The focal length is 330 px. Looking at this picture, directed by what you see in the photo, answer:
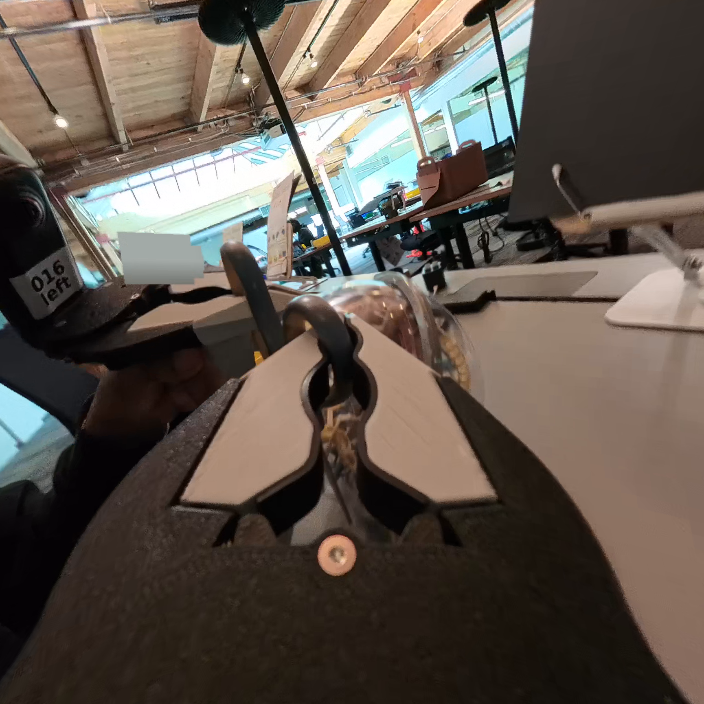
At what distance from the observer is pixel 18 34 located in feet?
7.770

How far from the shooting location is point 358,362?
4.07 inches

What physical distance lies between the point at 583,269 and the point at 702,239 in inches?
90.12

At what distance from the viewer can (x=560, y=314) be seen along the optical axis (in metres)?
0.495

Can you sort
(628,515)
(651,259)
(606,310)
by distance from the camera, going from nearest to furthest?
(628,515)
(606,310)
(651,259)

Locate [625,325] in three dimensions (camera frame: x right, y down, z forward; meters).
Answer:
(0.337, -0.034, 0.412)

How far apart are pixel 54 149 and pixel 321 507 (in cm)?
679.2

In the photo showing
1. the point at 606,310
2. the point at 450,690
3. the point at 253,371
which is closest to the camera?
the point at 450,690

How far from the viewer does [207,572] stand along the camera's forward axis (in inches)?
1.97

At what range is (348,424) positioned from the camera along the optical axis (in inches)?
7.48

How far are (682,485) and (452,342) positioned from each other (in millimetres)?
191

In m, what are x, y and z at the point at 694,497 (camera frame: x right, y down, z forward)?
(0.229, 0.097, 0.225)

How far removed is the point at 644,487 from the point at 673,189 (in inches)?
11.10

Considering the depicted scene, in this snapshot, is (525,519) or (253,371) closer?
(525,519)

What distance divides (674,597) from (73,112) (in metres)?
6.295

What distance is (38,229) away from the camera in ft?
0.581

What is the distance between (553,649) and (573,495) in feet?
0.872

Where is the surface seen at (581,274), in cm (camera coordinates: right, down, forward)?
(40.4, -13.9, 58.6)

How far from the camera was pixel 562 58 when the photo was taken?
1.343 feet

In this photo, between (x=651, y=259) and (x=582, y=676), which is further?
(x=651, y=259)

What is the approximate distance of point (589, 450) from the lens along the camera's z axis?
28.4cm

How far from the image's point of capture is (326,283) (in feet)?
4.864

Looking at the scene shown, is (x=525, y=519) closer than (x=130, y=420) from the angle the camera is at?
Yes
